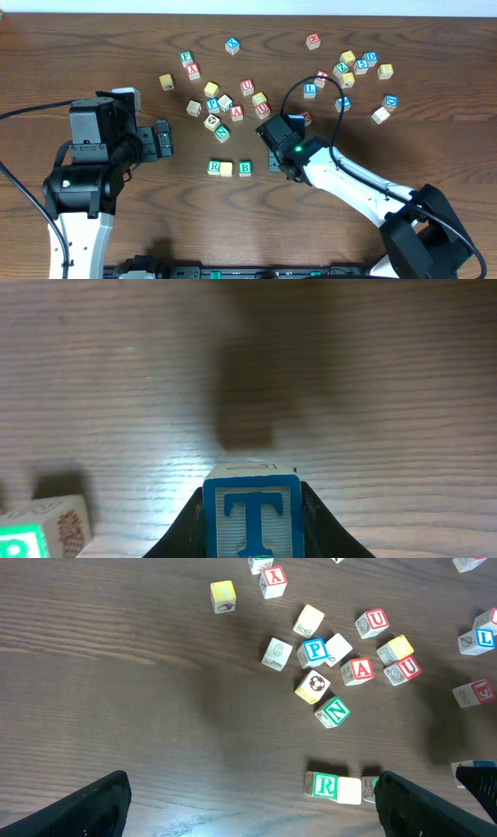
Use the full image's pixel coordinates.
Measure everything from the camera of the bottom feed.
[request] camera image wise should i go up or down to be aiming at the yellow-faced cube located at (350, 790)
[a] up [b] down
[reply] b
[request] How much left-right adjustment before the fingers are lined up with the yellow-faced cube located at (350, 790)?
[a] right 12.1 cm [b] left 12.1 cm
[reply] a
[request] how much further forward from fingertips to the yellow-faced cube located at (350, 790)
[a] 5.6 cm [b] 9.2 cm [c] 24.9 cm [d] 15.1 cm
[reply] d
